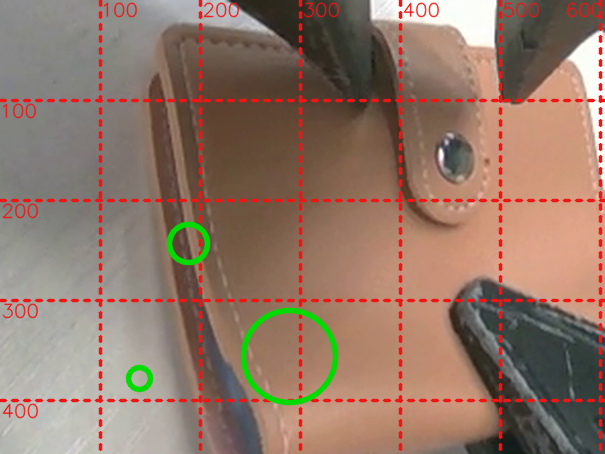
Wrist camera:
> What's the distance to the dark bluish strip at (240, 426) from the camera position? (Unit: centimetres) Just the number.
11.7
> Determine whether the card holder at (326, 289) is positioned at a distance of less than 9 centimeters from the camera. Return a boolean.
False
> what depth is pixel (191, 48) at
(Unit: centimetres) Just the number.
12.9
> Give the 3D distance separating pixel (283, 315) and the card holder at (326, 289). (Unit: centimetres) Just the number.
1.0
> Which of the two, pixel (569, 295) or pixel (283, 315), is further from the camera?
pixel (569, 295)
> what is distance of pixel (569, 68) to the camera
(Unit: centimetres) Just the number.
18.1
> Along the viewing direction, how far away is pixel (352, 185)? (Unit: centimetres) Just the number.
13.6
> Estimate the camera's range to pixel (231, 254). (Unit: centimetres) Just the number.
11.9
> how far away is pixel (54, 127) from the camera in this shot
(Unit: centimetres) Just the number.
13.0
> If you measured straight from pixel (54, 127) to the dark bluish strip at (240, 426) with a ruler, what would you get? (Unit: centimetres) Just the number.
5.4
